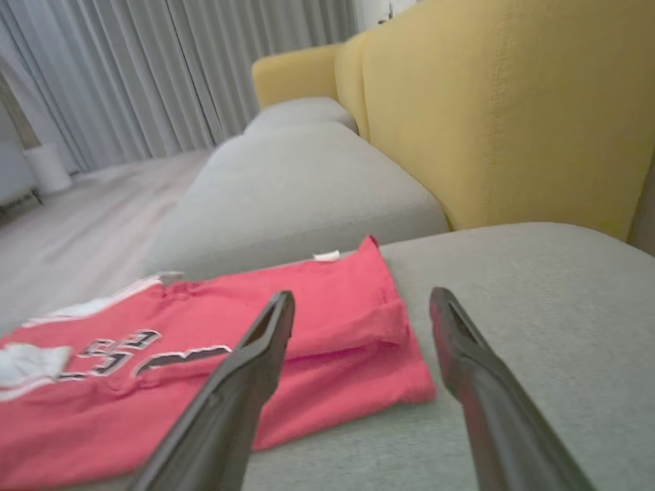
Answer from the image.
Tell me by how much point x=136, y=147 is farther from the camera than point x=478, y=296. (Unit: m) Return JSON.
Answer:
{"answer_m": 3.317}
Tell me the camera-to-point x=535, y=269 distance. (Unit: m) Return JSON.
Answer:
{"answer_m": 0.312}
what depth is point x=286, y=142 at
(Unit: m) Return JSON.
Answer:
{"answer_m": 1.127}
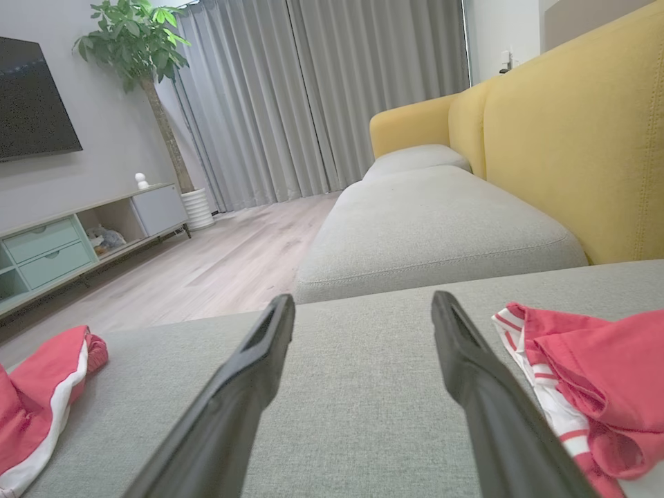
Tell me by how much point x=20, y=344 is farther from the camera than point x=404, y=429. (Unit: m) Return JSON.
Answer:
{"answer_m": 1.462}
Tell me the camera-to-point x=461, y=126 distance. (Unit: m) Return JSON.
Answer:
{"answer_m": 1.916}
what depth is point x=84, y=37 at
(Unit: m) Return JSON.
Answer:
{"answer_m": 2.786}
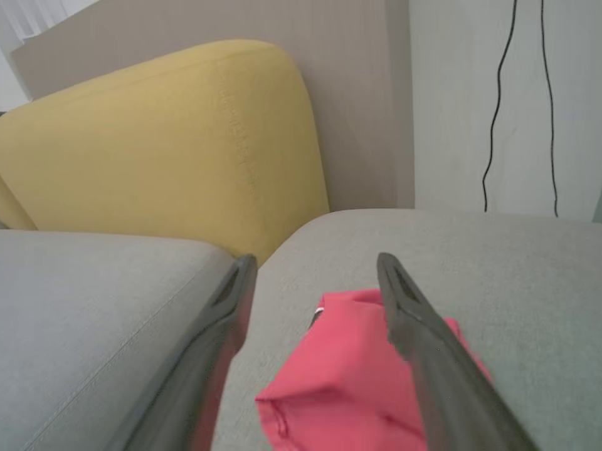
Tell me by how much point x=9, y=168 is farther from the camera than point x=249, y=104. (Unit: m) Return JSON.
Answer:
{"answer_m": 0.486}
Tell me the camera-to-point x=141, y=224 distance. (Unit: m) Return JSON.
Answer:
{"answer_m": 0.812}
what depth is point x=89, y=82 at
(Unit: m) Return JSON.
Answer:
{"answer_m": 0.773}
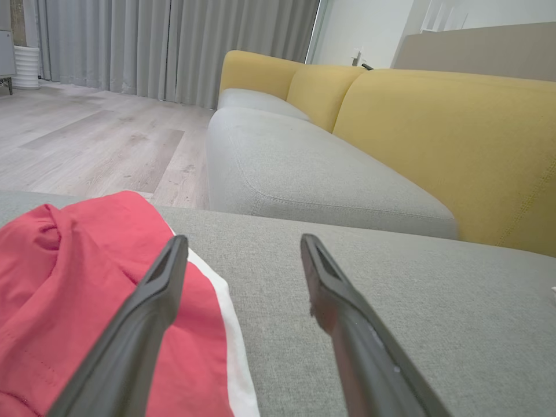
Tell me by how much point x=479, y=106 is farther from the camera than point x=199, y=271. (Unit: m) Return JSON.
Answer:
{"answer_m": 0.621}
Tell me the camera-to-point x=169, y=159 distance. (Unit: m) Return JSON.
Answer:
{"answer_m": 1.561}
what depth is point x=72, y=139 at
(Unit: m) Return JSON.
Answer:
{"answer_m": 1.500}
